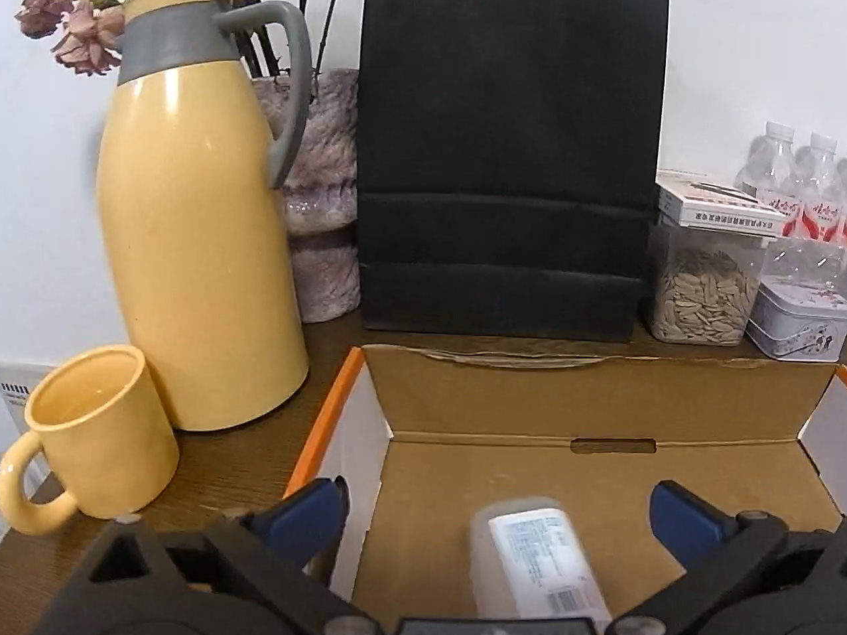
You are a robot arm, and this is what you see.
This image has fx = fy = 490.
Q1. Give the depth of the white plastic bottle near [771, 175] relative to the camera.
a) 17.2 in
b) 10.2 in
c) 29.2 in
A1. a

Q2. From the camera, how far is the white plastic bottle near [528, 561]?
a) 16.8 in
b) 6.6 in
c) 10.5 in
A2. b

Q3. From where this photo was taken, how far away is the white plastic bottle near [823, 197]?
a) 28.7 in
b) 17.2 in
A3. b

